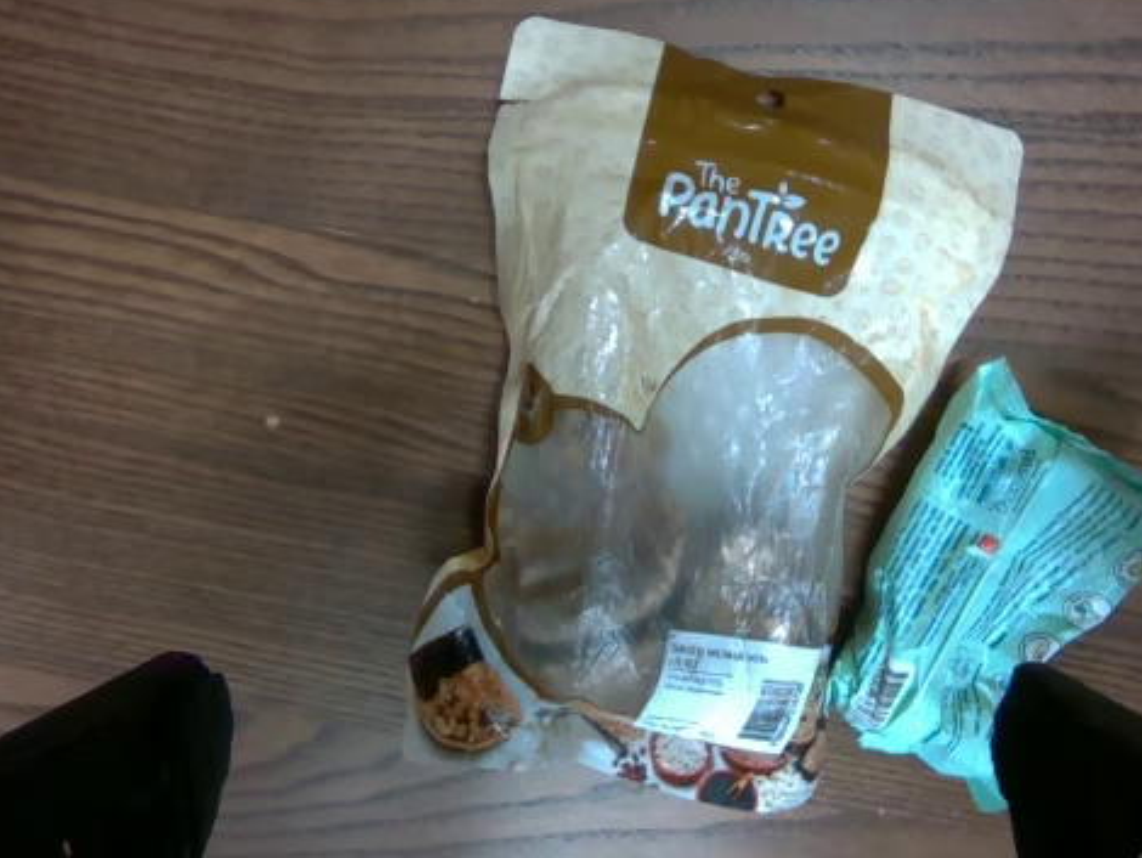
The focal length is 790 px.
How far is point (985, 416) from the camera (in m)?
0.23
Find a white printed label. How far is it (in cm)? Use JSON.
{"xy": [735, 684], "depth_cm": 22.8}
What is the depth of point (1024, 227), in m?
0.24
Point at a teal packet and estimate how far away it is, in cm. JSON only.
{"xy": [1031, 528], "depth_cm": 22.6}
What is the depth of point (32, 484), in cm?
25.5
